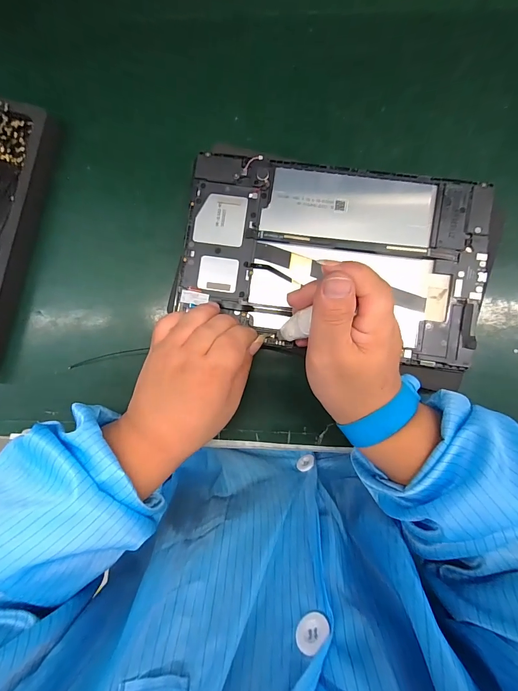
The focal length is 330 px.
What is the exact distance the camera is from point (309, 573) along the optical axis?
22.0 cm

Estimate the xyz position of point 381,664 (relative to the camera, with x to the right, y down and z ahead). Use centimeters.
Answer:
(6.2, 16.0, 16.7)

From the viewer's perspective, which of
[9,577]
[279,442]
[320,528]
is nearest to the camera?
[9,577]

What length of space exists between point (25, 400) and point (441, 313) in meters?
0.38

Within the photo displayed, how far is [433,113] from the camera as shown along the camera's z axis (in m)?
0.29

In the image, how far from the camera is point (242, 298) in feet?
0.90

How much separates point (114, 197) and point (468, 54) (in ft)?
1.11

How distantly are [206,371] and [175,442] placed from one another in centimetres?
5.1

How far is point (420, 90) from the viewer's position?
0.947 ft

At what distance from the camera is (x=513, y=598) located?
7.04 inches

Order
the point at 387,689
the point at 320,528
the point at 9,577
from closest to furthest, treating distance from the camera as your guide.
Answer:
the point at 387,689, the point at 9,577, the point at 320,528

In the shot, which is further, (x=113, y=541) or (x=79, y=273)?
(x=79, y=273)

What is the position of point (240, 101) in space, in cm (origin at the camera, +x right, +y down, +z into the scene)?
(-1.7, -22.0, 29.9)

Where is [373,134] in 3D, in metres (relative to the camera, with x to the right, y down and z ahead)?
(0.102, -0.186, 0.293)

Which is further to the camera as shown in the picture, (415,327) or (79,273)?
(79,273)

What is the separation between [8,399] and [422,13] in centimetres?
50.8

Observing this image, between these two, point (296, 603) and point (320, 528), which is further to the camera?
point (320, 528)

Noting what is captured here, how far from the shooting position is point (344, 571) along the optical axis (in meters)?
0.23

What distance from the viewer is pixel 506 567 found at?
0.626 feet

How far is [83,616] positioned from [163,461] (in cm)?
10.3

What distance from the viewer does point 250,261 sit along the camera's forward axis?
10.77 inches

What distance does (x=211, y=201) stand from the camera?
276 millimetres

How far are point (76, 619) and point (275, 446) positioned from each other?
0.574 feet
